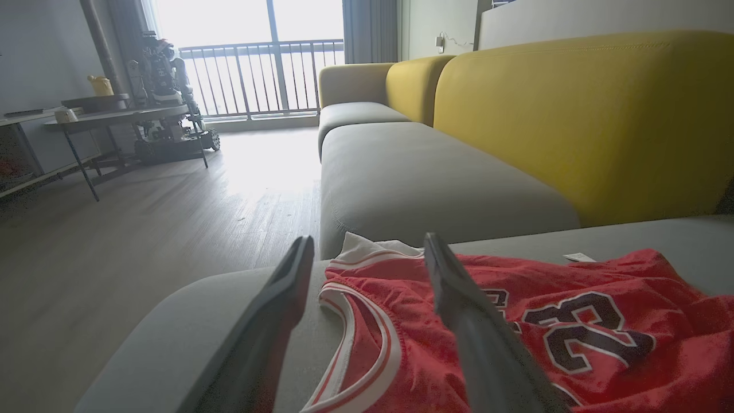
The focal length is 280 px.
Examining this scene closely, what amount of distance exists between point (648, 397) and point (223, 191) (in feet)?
6.144

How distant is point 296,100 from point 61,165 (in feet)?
8.199

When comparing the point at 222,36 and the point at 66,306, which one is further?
the point at 222,36

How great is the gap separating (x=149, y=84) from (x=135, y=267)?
1.914 meters

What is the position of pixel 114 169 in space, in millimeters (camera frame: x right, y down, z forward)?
(-2036, -399, 2181)

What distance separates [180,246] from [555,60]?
1.453 metres

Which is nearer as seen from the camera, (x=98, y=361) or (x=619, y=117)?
(x=619, y=117)

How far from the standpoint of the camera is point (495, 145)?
97.3cm

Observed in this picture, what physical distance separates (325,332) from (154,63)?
2826mm

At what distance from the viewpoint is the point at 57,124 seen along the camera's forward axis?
144.2cm

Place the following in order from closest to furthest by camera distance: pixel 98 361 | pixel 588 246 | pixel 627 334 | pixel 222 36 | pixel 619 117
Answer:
pixel 627 334, pixel 588 246, pixel 619 117, pixel 98 361, pixel 222 36

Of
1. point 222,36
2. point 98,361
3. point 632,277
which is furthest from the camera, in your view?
point 222,36

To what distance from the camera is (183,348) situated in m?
0.281

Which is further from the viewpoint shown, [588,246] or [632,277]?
[588,246]

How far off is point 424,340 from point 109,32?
4.177 m

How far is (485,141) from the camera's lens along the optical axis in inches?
40.57

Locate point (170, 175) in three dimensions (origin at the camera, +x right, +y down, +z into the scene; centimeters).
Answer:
(-144.5, -31.8, 202.6)

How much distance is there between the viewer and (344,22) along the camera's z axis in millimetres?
3160

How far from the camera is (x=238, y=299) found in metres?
0.343

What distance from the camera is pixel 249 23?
3201 millimetres

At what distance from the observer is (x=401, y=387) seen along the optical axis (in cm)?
21.2

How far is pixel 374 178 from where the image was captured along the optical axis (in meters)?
0.714

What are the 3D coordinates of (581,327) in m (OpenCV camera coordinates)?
(0.180, 0.091, 0.230)
